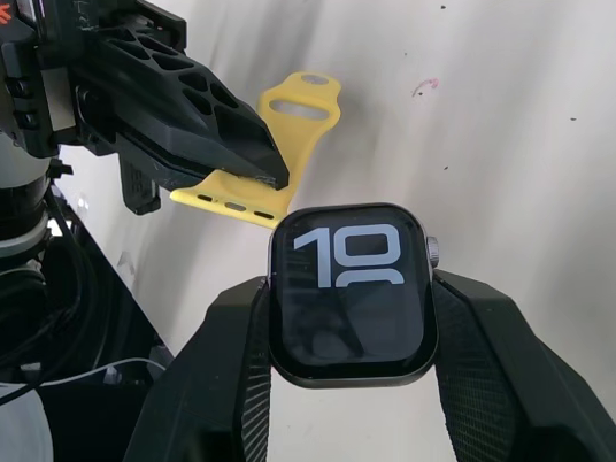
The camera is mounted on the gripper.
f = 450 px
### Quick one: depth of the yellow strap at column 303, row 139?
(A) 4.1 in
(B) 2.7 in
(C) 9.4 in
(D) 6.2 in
D

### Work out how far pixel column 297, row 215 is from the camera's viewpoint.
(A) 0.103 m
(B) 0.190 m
A

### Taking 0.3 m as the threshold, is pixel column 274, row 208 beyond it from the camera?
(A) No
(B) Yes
A

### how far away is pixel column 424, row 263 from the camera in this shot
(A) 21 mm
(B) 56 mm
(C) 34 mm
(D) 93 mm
D

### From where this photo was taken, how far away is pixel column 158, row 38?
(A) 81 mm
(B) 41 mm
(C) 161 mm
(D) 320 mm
C

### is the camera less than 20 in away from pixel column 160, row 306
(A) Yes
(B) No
A

